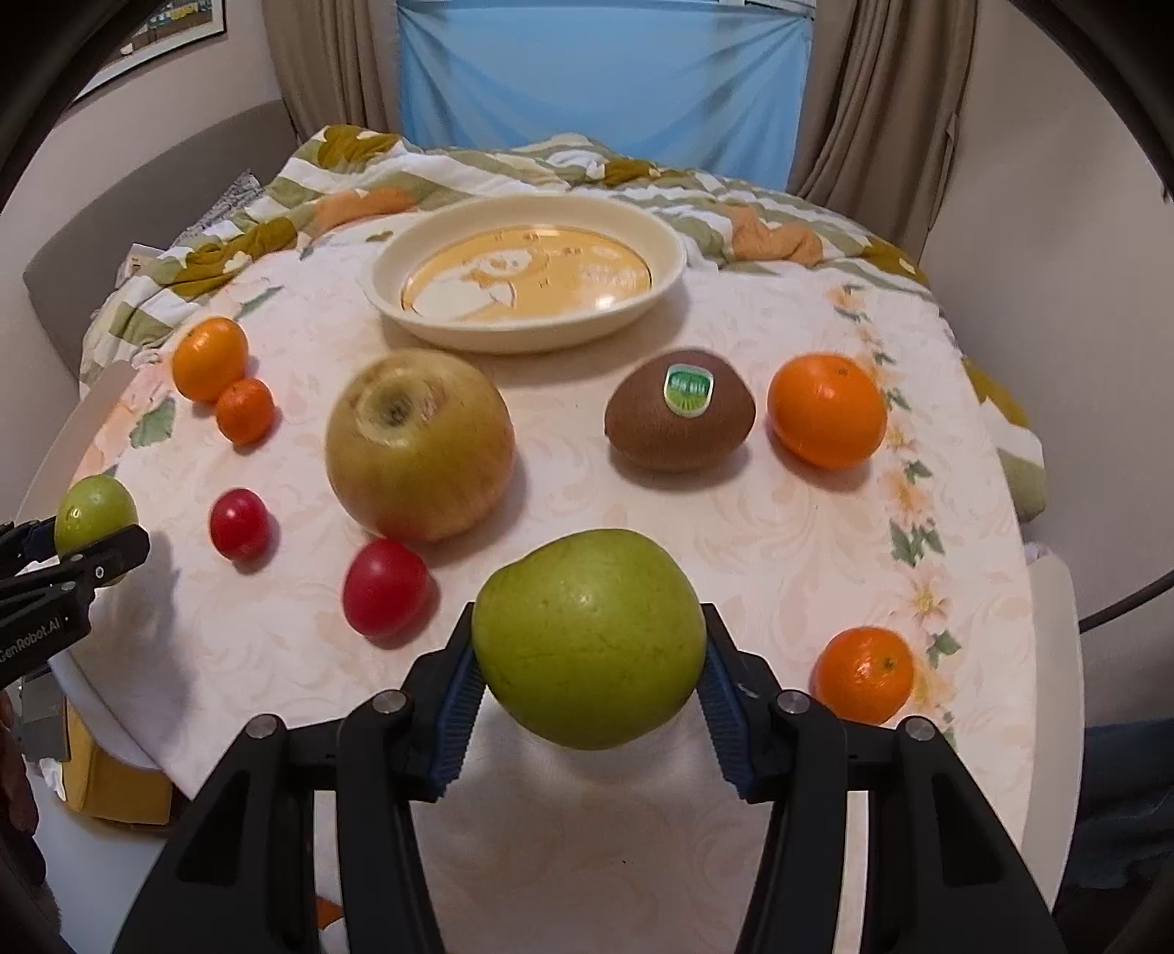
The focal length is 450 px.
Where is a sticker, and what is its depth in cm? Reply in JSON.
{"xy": [687, 382], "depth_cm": 16.5}
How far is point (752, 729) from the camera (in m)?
0.069
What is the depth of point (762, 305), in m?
0.272
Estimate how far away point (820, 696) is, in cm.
13.1
